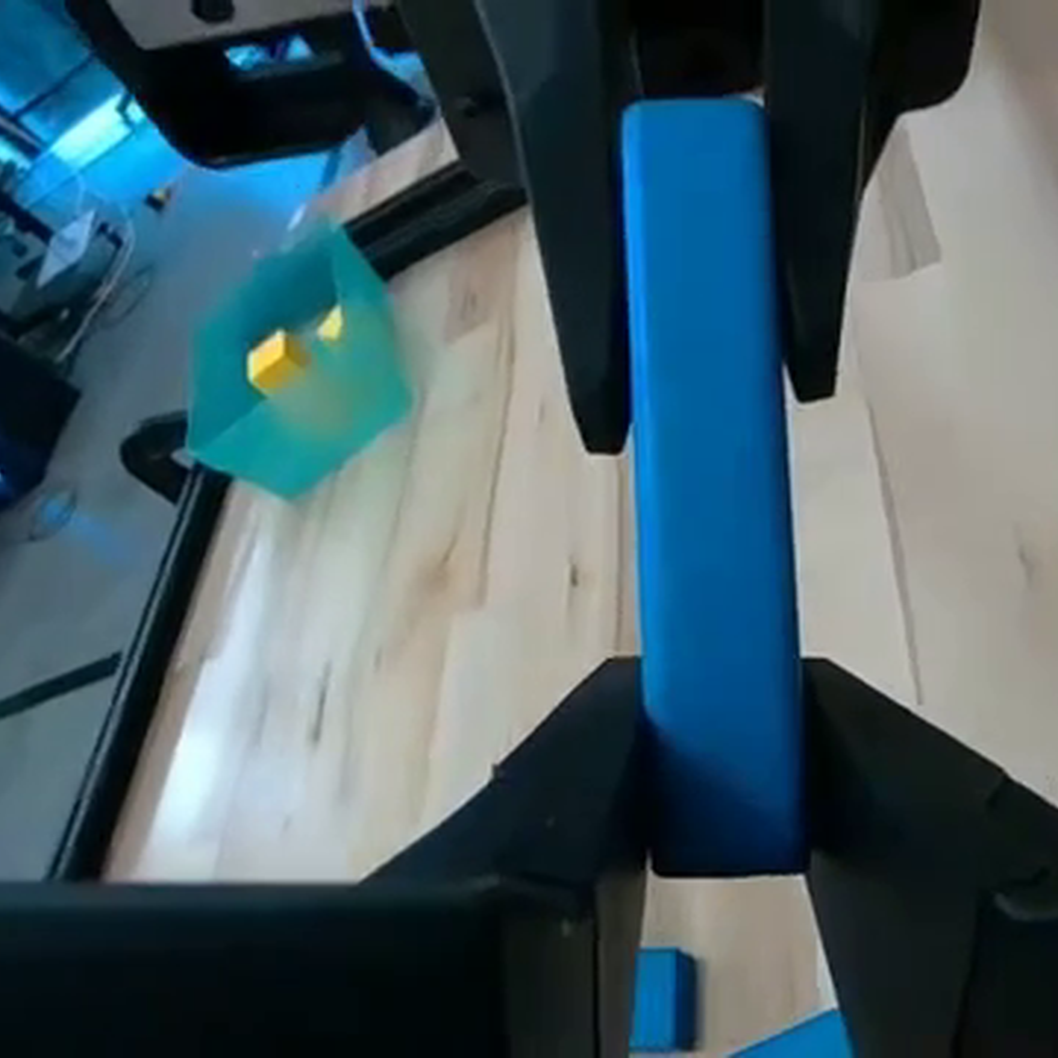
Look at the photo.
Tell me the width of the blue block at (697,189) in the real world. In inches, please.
0.5 in wide.
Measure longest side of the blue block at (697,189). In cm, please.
7.4 cm.
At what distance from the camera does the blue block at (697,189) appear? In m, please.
Around 0.093 m.
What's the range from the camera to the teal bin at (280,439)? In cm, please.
About 57.8 cm from the camera.
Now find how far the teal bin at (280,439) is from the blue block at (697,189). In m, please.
It's about 0.534 m.
